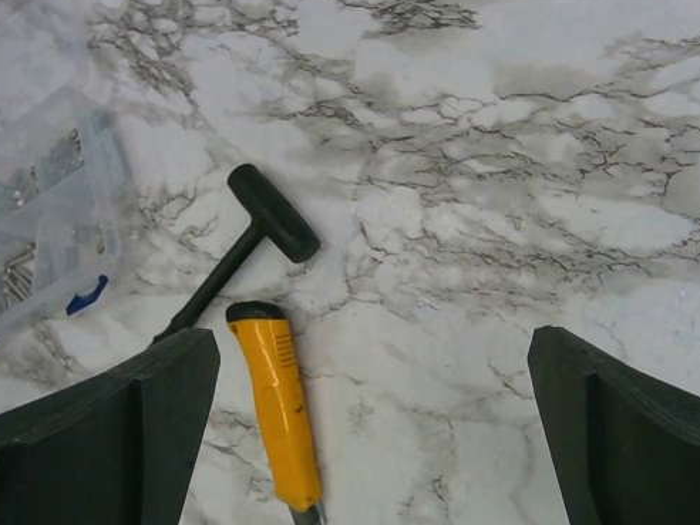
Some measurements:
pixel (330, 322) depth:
13.4 in
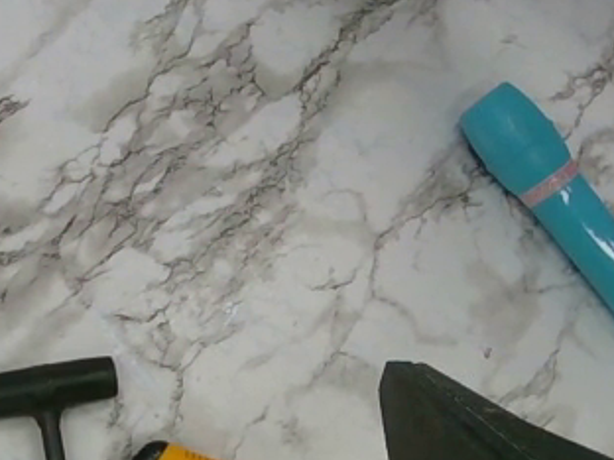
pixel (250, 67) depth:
18.9 in
